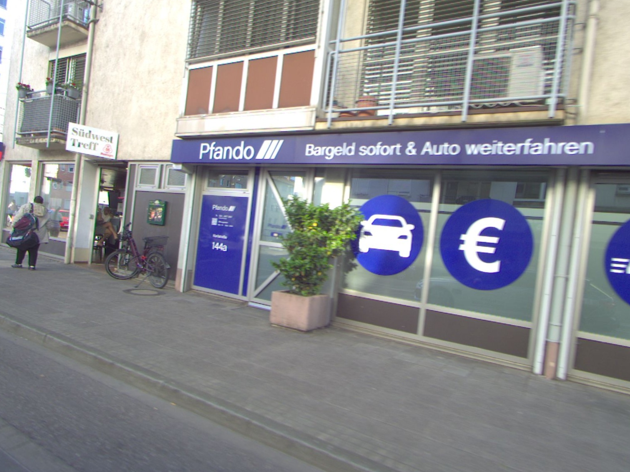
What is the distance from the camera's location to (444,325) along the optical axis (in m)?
5.75

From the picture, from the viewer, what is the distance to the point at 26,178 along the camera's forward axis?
13148mm

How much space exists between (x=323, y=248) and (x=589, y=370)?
3771 millimetres

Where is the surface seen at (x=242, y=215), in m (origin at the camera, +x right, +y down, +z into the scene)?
(-1.36, -0.37, 7.75)

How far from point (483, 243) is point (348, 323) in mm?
2318

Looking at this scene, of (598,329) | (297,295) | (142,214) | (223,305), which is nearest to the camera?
(598,329)

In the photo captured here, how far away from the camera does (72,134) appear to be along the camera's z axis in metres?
9.24

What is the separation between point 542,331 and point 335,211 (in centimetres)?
313

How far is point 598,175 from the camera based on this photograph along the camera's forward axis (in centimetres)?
497

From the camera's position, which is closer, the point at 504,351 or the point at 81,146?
the point at 504,351

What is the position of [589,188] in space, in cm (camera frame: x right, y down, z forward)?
(329, -55, 498)

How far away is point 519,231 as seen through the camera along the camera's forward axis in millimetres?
5402

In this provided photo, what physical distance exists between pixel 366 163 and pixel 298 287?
6.65ft

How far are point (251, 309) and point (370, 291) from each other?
87.2 inches

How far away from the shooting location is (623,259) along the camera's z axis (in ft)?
15.9

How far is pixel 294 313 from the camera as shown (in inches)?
234

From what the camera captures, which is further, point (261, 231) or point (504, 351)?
point (261, 231)

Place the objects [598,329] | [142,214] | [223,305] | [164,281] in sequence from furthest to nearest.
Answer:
[142,214], [164,281], [223,305], [598,329]

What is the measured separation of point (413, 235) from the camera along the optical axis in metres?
6.10

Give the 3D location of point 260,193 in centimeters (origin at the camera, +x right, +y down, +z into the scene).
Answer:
(-99, -75, 754)

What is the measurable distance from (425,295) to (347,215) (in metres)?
1.59

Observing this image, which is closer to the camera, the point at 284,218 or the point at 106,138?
the point at 284,218

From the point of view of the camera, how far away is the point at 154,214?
9.03 meters
